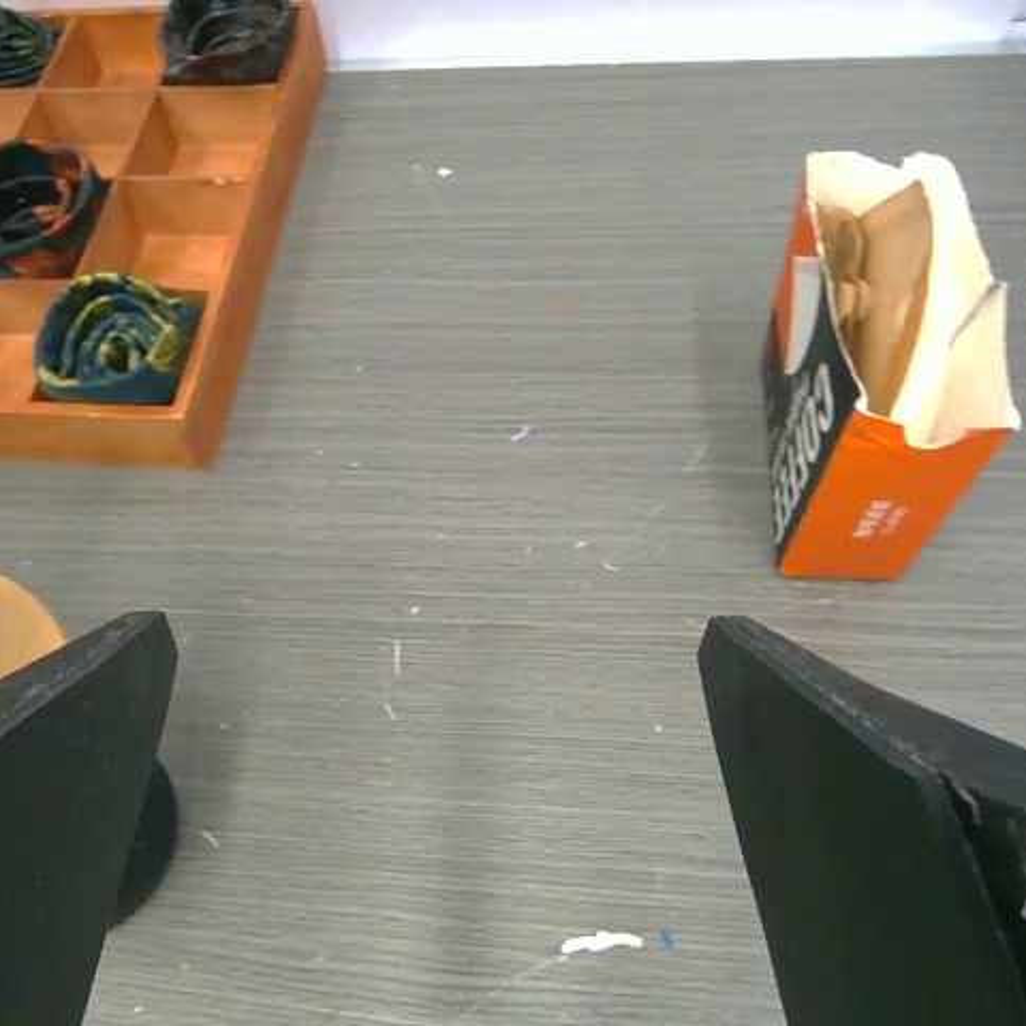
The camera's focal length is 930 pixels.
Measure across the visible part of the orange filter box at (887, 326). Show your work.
Physical size: about 17.4 cm
Opposite edges: (878, 163), (901, 572)
Size in the image = sqrt((901 - 878)^2 + (572 - 163)^2) = 410 px
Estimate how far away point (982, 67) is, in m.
0.59
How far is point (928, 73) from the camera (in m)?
0.59
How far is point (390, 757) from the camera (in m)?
0.41
